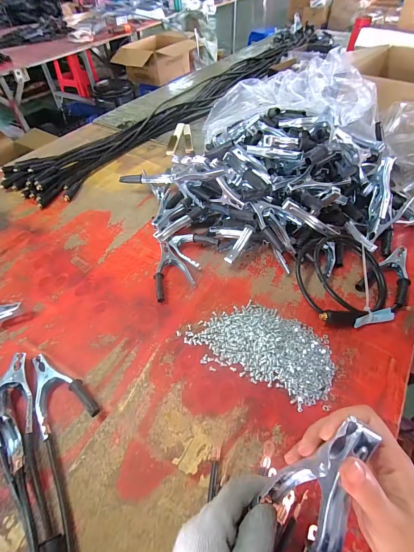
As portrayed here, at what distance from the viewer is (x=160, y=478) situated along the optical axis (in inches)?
14.40

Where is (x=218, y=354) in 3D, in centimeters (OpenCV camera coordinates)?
(1.9, 13.4, 46.6)

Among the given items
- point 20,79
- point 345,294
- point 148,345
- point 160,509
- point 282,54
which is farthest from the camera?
point 20,79

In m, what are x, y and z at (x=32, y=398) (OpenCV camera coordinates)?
(-0.269, 0.189, 0.419)

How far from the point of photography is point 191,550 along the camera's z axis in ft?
0.708

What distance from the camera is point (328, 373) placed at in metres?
0.436

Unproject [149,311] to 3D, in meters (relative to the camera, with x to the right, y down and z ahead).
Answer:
(-0.111, 0.070, 0.528)

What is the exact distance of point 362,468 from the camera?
0.185 m

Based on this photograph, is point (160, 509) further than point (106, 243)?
No

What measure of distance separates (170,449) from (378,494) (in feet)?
0.921

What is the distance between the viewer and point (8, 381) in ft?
1.409

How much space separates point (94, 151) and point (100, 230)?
379 millimetres

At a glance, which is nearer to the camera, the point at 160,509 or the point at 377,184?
the point at 160,509

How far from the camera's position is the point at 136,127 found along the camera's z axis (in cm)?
100.1

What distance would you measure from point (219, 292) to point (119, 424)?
0.930 feet

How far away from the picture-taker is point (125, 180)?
74.3 centimetres

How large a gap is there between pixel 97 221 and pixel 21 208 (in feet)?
0.759

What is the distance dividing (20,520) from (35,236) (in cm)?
56.9

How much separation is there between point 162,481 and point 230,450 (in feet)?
0.325

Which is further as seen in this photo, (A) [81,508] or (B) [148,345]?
(B) [148,345]

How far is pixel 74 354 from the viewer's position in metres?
0.483

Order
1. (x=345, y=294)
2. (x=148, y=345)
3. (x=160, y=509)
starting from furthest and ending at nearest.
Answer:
(x=345, y=294) > (x=148, y=345) > (x=160, y=509)

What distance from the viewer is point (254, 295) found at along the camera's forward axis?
0.544 meters
